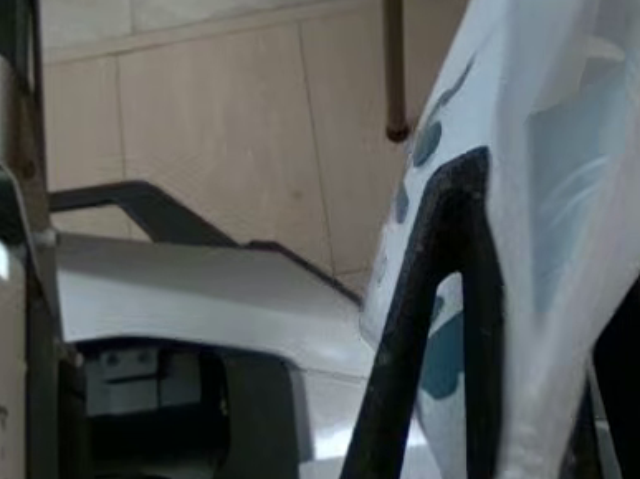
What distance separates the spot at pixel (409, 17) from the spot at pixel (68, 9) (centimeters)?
About 39.8 cm.
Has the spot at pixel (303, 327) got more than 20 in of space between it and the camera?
Yep.
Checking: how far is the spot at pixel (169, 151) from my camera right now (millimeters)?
About 1155 mm.
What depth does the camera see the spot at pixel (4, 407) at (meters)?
About 0.419 m.
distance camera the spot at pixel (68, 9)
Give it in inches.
About 49.1 in.
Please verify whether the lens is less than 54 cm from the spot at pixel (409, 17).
Nope.
